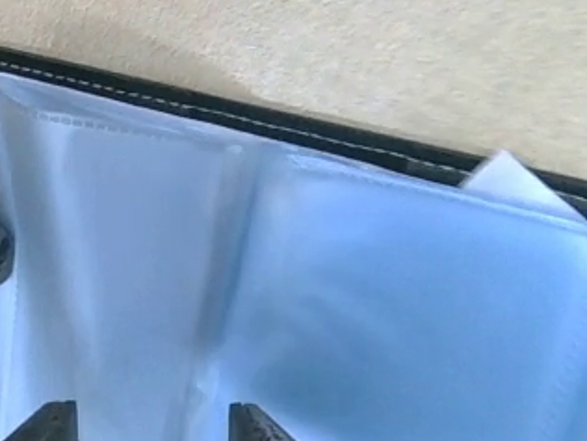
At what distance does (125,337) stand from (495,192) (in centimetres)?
8.1

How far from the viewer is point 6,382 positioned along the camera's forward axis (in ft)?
0.62

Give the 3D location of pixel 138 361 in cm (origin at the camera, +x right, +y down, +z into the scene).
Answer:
(-3.4, 3.1, 17.3)

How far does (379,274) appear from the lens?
15.0 centimetres

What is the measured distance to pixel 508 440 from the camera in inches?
5.87

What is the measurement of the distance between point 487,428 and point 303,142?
0.06 m

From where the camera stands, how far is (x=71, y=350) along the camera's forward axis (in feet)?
0.58

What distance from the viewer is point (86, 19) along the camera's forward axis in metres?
0.16

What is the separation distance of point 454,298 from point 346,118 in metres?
0.04

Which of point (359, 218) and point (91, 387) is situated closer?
point (359, 218)

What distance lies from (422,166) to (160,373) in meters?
0.07

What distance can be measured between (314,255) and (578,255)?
0.04 metres

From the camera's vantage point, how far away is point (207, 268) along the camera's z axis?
0.16 m

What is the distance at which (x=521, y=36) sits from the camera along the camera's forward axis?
14.0cm

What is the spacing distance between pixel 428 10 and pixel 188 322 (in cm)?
7.5

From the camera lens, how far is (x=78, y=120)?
0.16 metres

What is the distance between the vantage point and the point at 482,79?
143 mm

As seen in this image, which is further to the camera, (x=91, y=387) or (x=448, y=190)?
(x=91, y=387)

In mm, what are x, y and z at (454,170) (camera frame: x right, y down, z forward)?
(27, -8, 146)

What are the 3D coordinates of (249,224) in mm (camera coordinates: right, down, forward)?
(-9, 1, 157)

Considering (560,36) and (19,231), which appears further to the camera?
(19,231)
